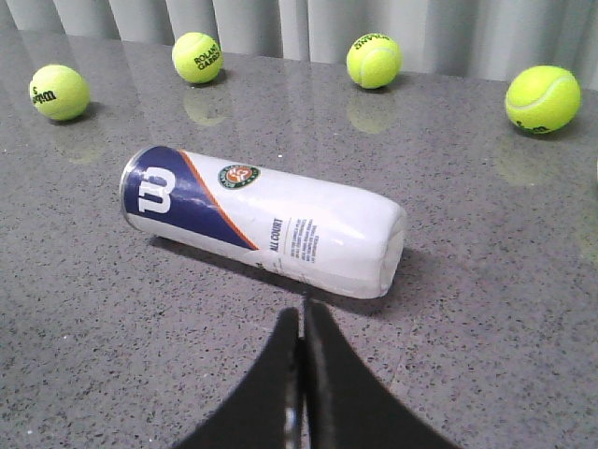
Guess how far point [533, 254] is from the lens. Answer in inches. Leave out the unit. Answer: 13.7
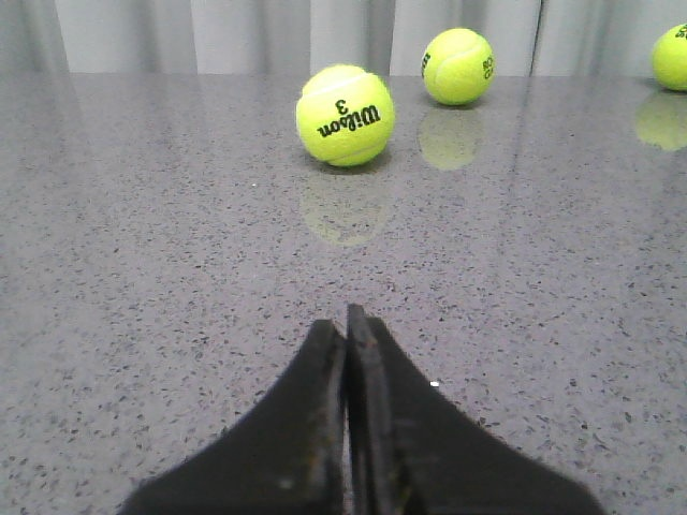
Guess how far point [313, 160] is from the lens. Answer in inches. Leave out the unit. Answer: 15.5
